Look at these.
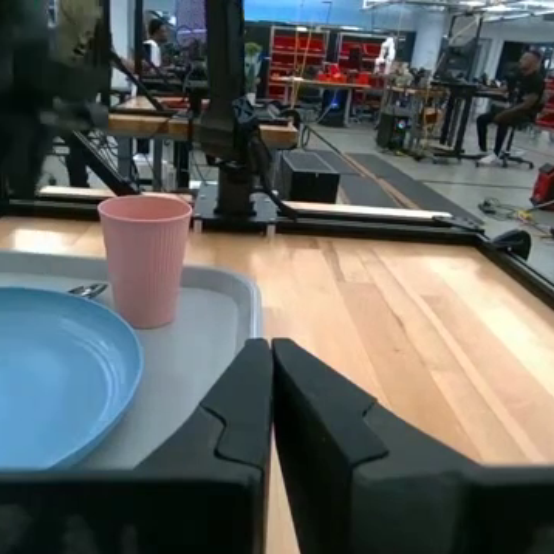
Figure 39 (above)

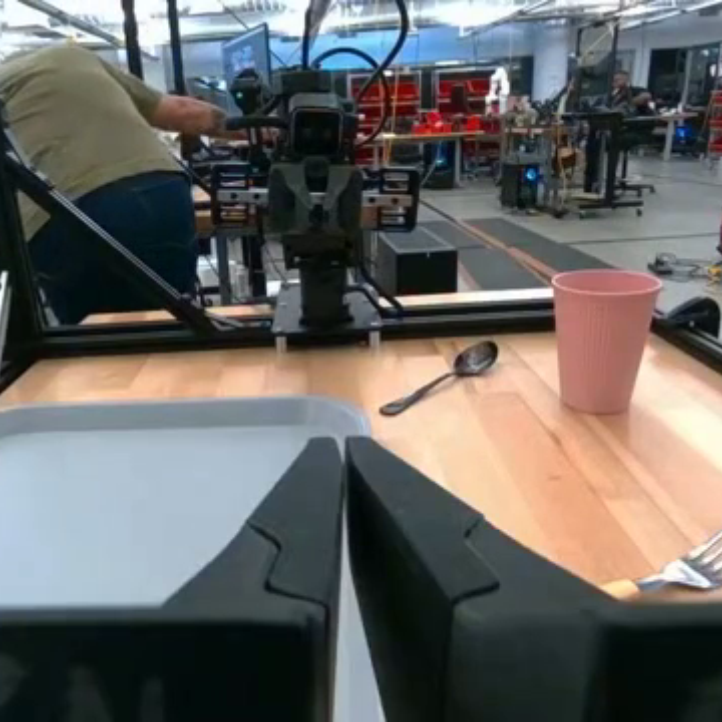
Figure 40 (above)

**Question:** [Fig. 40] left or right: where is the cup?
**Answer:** right

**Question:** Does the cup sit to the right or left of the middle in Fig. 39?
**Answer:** left

